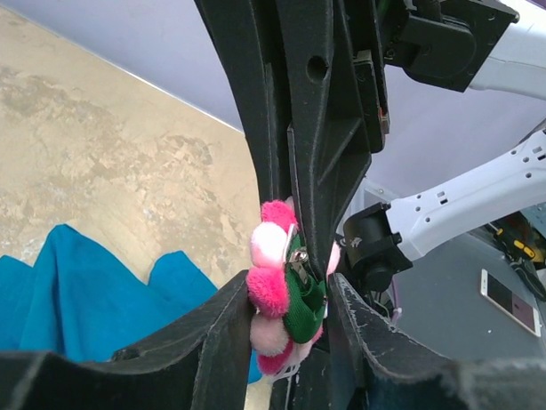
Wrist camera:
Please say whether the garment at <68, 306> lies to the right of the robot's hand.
Nope.
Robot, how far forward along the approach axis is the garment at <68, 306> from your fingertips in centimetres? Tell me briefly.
6.8 cm ahead.
